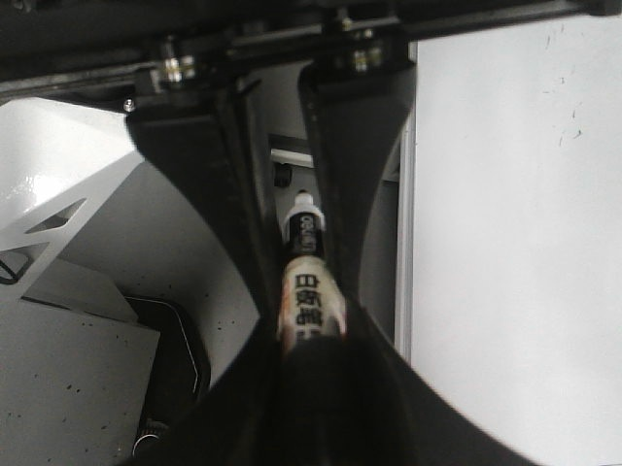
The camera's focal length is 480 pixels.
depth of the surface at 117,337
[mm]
684 millimetres.

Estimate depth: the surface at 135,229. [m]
1.113 metres.

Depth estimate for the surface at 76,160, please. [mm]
360 millimetres.

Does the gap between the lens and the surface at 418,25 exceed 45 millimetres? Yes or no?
Yes.

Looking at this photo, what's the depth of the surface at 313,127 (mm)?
108 millimetres.

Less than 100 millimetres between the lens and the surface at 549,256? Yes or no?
No.

